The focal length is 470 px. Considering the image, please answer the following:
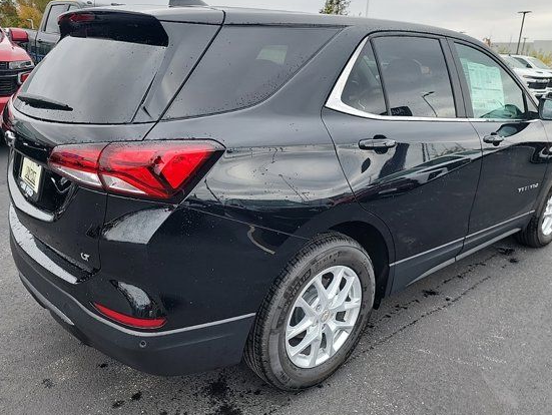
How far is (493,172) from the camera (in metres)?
2.94

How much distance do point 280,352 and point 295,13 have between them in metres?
1.55

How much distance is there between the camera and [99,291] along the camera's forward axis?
5.68 ft

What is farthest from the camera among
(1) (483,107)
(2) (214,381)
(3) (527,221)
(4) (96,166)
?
(3) (527,221)

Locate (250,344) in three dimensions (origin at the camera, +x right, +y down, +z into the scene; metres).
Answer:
(-0.11, 0.58, 1.99)

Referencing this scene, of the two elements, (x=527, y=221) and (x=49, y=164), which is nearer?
(x=49, y=164)

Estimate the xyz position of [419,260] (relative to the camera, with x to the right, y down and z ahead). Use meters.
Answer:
(0.81, 0.30, 2.64)

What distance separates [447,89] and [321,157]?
1216 mm

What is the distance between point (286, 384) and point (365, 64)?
5.03 ft

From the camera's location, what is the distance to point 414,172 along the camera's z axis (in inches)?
92.9

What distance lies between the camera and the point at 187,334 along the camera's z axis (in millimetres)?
1772

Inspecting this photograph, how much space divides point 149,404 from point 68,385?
41 cm

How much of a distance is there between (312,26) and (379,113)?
522 mm

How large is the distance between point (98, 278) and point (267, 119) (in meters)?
0.87

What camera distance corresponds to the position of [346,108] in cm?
210

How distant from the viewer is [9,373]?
2.31m

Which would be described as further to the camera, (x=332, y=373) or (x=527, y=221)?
(x=527, y=221)

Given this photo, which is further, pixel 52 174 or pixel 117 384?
pixel 117 384

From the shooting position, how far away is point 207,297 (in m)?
1.75

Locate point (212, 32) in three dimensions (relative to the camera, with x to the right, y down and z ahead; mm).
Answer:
(-247, -684, 1815)

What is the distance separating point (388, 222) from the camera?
7.56 feet

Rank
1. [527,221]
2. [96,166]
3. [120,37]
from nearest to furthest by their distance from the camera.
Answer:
[96,166]
[120,37]
[527,221]

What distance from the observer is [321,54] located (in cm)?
205
